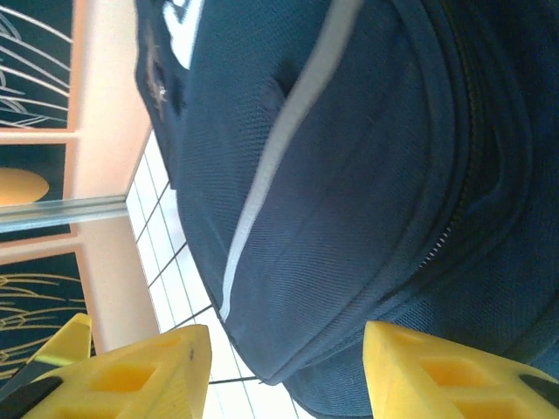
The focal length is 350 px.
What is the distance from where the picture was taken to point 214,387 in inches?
19.87

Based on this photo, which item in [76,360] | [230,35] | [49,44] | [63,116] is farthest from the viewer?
[63,116]

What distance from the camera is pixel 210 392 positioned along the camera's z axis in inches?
20.48

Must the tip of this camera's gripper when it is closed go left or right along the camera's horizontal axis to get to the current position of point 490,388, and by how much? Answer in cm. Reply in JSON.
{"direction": "right", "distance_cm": 3.4}

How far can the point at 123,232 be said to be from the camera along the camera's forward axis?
81.2 centimetres

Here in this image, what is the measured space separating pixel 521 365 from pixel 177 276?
54.3 centimetres

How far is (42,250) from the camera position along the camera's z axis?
0.71 metres

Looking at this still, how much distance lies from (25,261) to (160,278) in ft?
0.98

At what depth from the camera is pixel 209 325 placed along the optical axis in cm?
48.7

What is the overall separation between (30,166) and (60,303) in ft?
0.92

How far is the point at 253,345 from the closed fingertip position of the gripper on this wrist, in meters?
0.11

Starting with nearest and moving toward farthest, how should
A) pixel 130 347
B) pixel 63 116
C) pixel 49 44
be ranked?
pixel 130 347 < pixel 49 44 < pixel 63 116

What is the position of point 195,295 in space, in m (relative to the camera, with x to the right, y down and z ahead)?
(-0.125, 0.123, 0.513)

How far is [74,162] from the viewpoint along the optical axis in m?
0.63

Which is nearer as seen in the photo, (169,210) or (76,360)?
(76,360)

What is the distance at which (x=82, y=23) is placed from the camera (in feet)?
1.29

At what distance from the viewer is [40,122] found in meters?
0.51

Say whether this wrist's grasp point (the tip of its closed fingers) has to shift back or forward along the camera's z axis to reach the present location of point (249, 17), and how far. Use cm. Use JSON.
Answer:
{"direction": "forward", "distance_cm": 4.3}

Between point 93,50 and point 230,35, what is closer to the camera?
point 230,35

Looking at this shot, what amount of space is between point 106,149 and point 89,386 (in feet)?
2.11

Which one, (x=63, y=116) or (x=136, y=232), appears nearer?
(x=63, y=116)

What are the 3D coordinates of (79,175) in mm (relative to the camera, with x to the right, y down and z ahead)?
(-392, -73, 671)

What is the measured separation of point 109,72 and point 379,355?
0.51 m

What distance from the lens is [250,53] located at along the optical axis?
0.14 meters

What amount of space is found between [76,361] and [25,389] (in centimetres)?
23.0

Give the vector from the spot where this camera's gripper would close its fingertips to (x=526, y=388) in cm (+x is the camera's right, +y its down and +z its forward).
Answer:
(4.0, -0.5, -3.5)

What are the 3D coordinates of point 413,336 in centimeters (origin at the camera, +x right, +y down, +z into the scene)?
(3.1, 2.8, 7.9)
